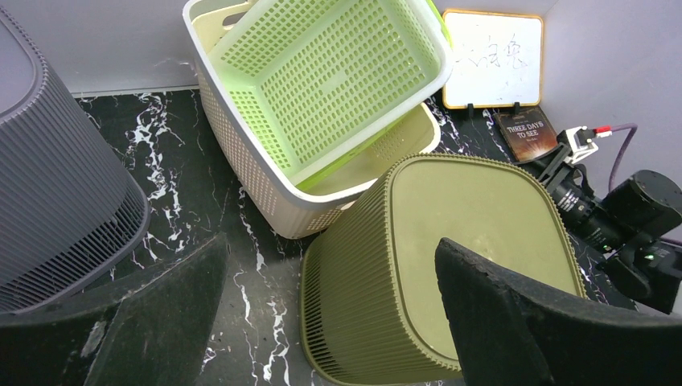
fingertips to the container @ (465, 199), forward component along the approach axis only?
1. 83.8 centimetres
2. 13.5 centimetres
3. 45.6 centimetres
4. 24.8 centimetres
Answer: 2. 13.5 centimetres
The container @ (465, 199) sideways from the fingers: how far?
1. 12.8 centimetres left
2. 12.8 centimetres right
Answer: 2. 12.8 centimetres right
